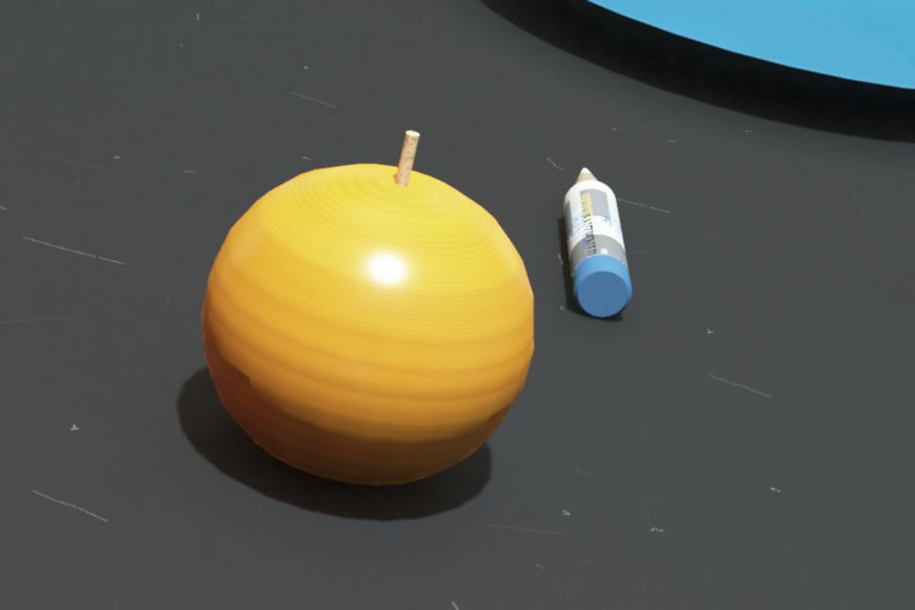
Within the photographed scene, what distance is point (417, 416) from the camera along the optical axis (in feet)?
1.21

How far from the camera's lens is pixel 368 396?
36.4cm

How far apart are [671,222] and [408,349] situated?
0.722 feet

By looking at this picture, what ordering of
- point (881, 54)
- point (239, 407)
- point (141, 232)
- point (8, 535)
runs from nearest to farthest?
point (8, 535) → point (239, 407) → point (141, 232) → point (881, 54)

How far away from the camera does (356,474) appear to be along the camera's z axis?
377 millimetres

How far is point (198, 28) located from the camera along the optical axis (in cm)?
63.3

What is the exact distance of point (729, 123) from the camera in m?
0.67

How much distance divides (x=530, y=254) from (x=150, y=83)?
0.13 meters

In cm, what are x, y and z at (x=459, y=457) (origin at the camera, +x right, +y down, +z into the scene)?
(0.0, 2.9, 38.5)

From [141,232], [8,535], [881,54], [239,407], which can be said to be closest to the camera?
[8,535]

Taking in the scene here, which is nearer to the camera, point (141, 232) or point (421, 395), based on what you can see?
point (421, 395)

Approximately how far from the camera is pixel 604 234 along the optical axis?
509 mm

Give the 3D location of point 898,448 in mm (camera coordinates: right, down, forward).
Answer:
(101, 33, 467)

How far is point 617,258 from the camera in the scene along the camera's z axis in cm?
49.8

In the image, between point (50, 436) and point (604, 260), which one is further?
point (604, 260)

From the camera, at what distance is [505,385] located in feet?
1.24

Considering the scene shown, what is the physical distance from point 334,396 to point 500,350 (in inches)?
1.27

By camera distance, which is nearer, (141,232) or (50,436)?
(50,436)

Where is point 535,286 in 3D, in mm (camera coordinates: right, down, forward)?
(19, -5, 506)

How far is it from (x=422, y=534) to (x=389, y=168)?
0.07 meters

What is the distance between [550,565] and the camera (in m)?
0.38

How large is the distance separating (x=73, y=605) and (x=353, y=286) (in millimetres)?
73

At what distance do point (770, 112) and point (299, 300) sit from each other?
358 mm
